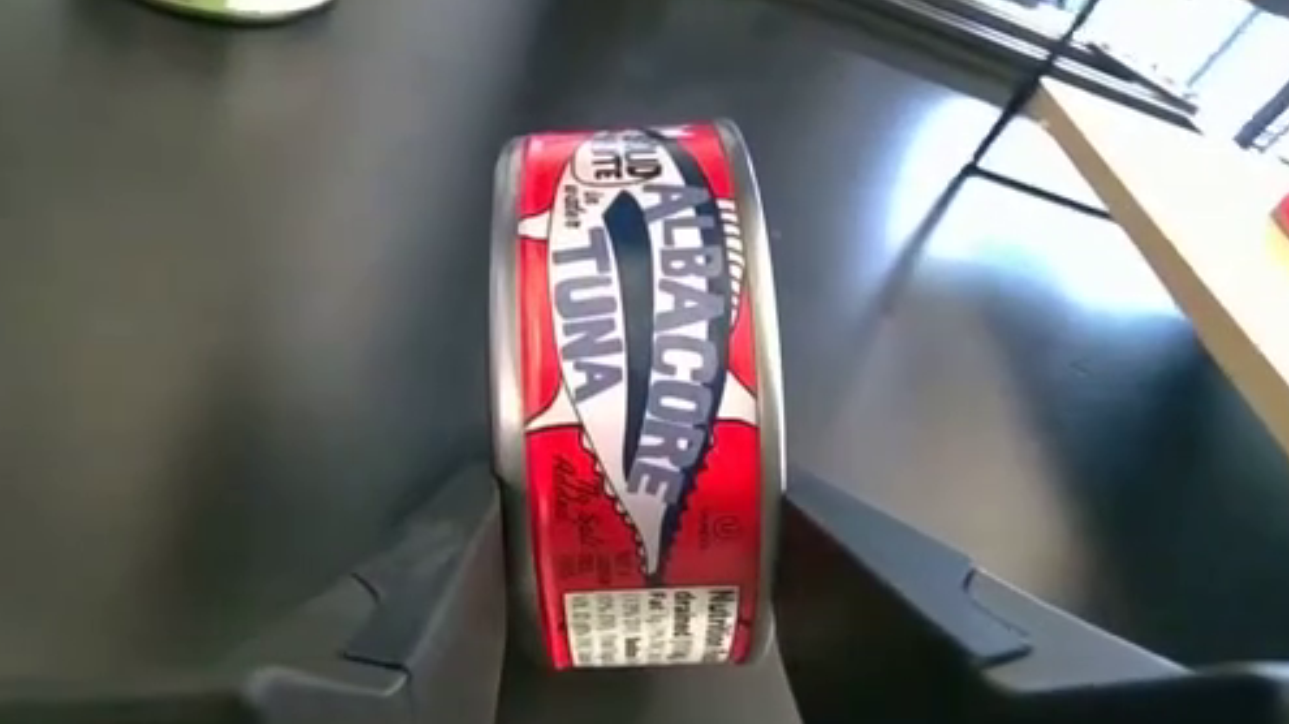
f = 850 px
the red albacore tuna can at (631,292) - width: 3.3 cm
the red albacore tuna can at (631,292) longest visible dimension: 7.0 cm
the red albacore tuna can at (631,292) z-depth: 9.9 cm
